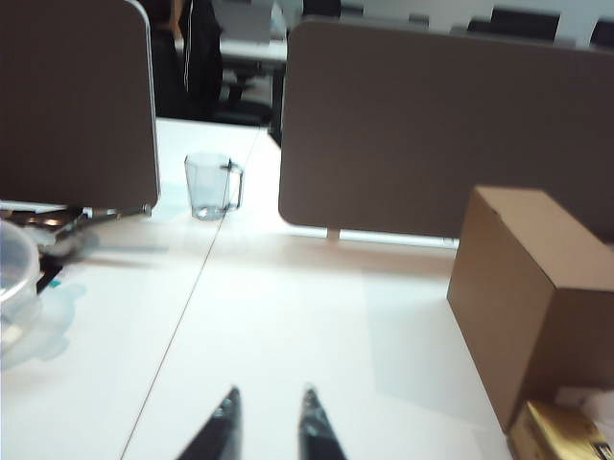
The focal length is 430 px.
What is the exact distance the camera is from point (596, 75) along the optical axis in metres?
0.634

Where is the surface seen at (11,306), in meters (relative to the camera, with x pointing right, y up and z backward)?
(-0.313, -0.078, -0.452)

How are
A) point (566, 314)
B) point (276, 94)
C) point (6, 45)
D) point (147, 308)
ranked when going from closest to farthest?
point (566, 314) < point (147, 308) < point (6, 45) < point (276, 94)

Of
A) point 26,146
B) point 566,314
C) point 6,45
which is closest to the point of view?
point 566,314

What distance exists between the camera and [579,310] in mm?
368

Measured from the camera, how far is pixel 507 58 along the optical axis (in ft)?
2.044

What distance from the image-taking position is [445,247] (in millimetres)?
791

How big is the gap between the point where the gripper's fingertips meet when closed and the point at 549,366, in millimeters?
382

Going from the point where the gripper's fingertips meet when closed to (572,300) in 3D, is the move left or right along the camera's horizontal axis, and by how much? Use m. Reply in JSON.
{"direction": "right", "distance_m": 0.223}

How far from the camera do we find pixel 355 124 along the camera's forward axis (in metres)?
0.667

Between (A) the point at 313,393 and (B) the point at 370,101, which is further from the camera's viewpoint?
(B) the point at 370,101

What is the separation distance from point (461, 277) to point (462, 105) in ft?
0.854

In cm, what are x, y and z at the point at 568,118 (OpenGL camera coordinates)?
(38.4, 17.1, -66.4)

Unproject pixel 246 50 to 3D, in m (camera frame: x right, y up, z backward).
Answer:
(-0.541, 1.417, -3.420)

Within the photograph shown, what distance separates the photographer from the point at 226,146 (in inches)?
48.15

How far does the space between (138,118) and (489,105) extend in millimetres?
523

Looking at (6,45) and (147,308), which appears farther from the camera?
(6,45)

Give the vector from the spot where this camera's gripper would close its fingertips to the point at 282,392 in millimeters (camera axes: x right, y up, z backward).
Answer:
(-25, -131, -361)

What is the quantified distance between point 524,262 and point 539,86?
0.354 metres

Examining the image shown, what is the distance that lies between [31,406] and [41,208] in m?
0.448

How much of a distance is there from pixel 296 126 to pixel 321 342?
32.9cm

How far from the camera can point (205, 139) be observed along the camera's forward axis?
4.108ft

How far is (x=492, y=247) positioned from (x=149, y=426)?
399 millimetres

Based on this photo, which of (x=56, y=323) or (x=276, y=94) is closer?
(x=56, y=323)

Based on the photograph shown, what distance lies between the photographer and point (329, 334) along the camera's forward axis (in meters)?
0.544

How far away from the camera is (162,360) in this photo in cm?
47.9

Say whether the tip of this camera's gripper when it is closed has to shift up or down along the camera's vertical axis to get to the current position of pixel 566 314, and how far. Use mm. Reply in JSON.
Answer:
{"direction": "down", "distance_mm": 33}
